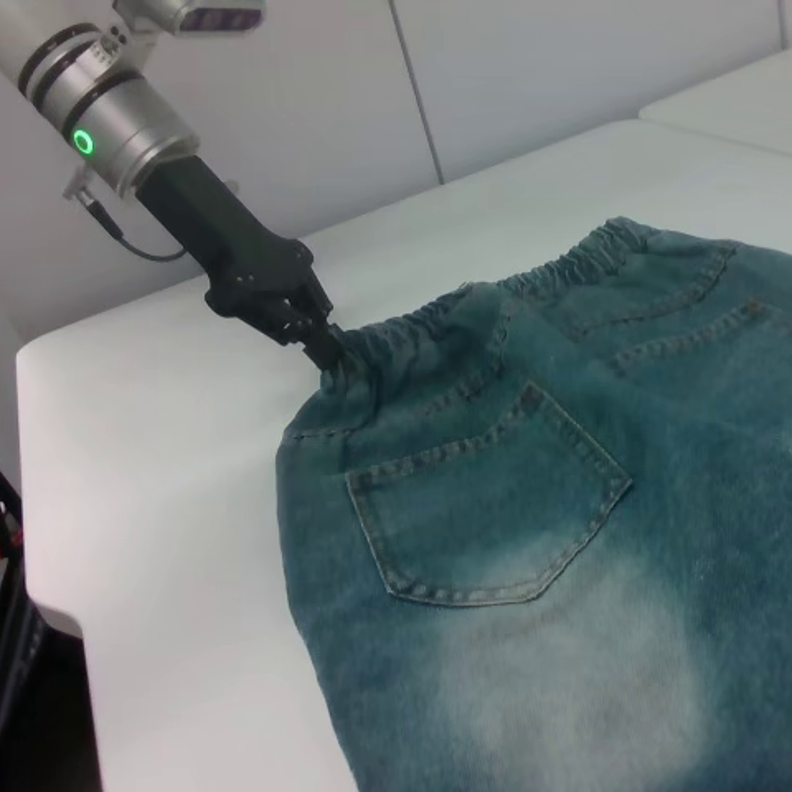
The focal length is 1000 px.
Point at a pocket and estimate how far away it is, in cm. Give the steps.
Location: (477, 520)
Edges: (378, 567), (605, 454)
Size in pixels = √((605 - 378)² + (567 - 454)²) = 254 px
Physical size ≈ 11.7 cm
Distance from the camera = focal length · physical size / size in pixels = 1000 · 11.7 / 254 = 46.1 cm
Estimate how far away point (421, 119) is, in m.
0.914
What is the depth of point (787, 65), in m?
0.990
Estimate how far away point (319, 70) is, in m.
0.862
